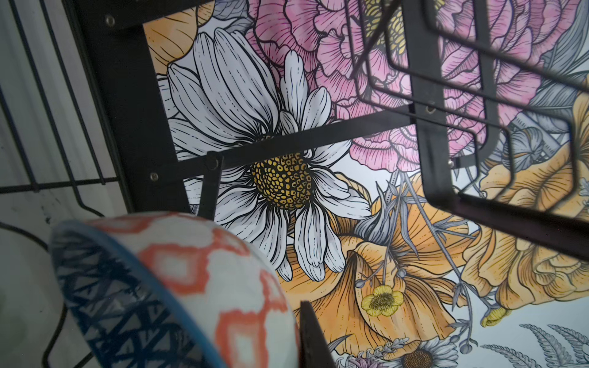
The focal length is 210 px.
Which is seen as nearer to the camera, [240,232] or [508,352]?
[240,232]

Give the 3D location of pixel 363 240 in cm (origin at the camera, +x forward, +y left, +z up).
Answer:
(30.4, -11.1, -6.3)

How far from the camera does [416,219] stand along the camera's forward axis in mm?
293

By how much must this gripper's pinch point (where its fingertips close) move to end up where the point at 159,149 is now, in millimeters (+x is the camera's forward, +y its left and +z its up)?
(52, 90, 81)

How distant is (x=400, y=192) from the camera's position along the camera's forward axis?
0.928 ft

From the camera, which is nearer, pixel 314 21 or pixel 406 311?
pixel 314 21

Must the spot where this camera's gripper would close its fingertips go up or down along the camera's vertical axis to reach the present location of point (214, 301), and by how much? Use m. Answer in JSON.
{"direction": "up", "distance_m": 0.026}

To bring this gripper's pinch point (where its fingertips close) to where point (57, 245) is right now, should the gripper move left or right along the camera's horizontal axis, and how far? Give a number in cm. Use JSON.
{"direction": "left", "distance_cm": 8.0}

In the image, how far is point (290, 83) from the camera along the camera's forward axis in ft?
0.82

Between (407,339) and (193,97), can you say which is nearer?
(193,97)

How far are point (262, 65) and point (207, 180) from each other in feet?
0.57

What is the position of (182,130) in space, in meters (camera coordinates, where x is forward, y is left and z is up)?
(0.272, 0.141, 0.080)

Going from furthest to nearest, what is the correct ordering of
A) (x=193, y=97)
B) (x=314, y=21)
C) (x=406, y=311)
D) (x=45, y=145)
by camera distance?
(x=406, y=311) → (x=193, y=97) → (x=314, y=21) → (x=45, y=145)

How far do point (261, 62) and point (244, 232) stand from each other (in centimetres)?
21.4

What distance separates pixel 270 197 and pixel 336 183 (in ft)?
0.31

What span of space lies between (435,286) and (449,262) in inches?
1.65

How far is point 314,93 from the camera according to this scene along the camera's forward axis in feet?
0.83

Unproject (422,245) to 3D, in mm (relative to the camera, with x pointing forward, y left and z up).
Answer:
(304, -198, -69)

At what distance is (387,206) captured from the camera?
11.36 inches

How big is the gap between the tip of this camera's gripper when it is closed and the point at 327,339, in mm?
330

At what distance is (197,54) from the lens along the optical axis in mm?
246

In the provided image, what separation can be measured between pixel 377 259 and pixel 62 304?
0.33m

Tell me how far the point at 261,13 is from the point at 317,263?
313 mm

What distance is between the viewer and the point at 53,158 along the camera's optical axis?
117 mm

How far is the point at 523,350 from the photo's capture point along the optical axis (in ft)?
1.16

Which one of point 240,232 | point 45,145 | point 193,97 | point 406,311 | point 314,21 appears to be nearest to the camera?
point 45,145

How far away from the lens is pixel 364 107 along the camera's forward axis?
0.26 meters
